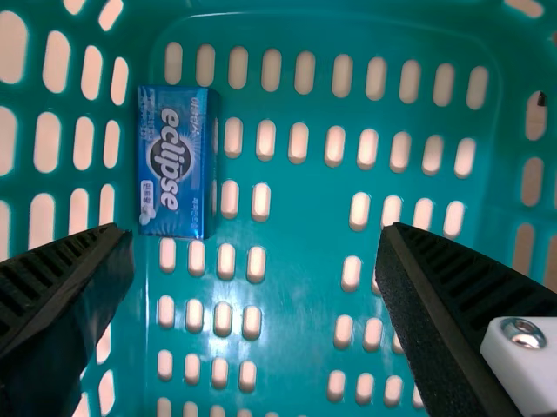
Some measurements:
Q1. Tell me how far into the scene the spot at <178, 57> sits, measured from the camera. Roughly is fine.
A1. Roughly 18 cm from the viewpoint.

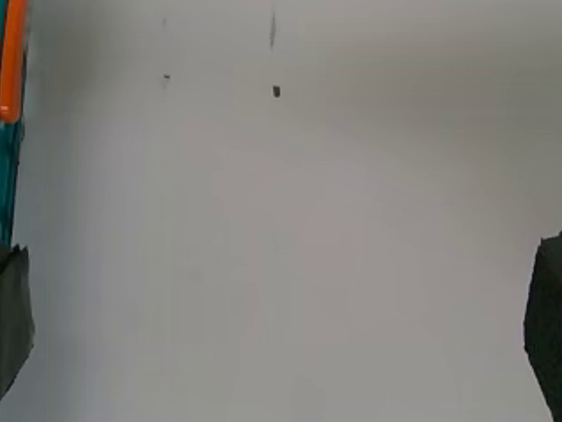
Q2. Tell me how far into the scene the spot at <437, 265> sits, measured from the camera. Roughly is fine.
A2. Roughly 35 cm from the viewpoint.

